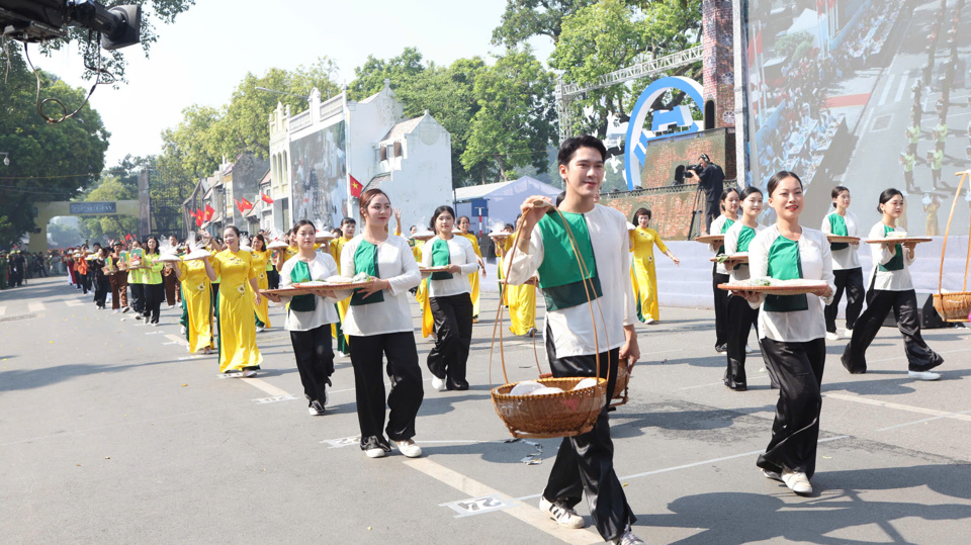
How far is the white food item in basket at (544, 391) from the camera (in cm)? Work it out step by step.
Edge pixels: (530, 392), (563, 390)
Physical span ≈ 14.8 cm
Span in the image = √((563 − 530)² + (392 − 390)²) = 33 px
Focal length ≈ 830 px
Depth = focal length × physical span ÷ span in the image = 830 × 14.8 ÷ 33 = 372.2 cm
